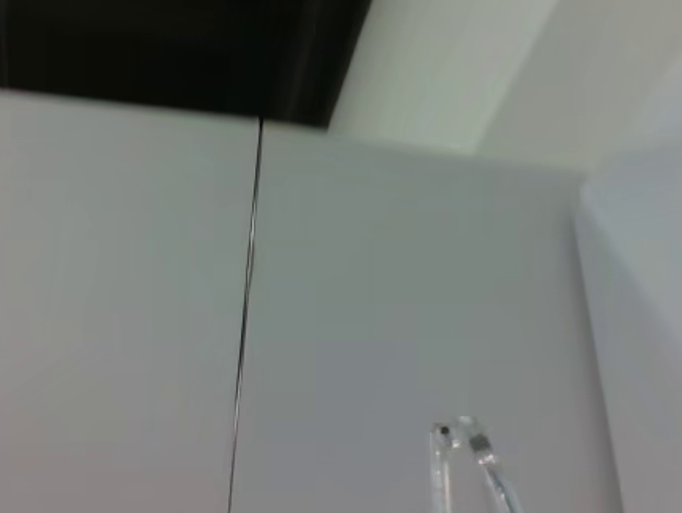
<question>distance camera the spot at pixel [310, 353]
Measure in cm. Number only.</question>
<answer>88</answer>
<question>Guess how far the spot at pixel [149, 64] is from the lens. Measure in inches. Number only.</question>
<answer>166</answer>
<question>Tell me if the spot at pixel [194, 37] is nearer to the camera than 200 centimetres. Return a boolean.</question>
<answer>false</answer>
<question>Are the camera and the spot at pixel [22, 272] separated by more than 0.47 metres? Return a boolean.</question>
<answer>true</answer>
